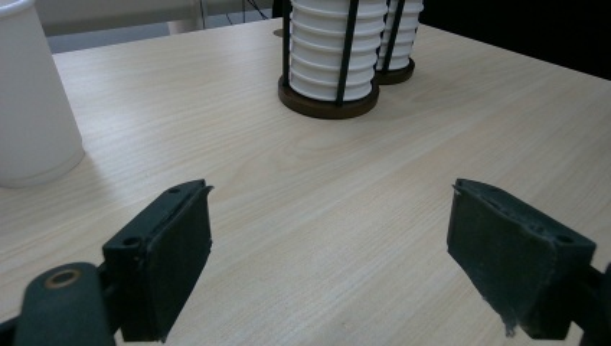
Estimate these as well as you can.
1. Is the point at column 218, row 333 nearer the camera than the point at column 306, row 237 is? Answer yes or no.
yes
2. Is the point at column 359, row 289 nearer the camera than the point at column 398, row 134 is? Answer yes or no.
yes
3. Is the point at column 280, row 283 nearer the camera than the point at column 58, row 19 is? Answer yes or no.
yes
